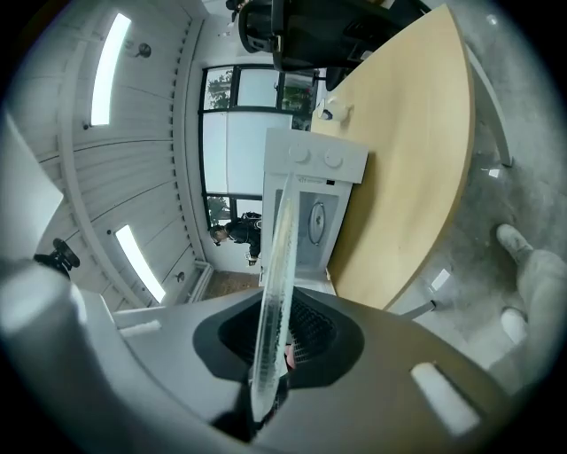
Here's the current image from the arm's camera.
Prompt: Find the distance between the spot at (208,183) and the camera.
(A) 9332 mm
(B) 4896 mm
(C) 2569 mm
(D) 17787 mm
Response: (C) 2569 mm

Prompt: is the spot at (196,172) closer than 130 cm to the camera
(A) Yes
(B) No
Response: (B) No

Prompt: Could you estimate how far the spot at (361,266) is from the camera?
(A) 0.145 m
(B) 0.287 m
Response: (B) 0.287 m

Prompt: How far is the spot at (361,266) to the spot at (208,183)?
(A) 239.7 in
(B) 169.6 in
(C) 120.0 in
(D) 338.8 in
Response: (C) 120.0 in

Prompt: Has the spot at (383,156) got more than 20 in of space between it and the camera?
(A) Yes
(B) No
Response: (B) No

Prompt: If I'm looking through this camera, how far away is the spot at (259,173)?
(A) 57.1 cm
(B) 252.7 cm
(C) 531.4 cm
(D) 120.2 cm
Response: (B) 252.7 cm

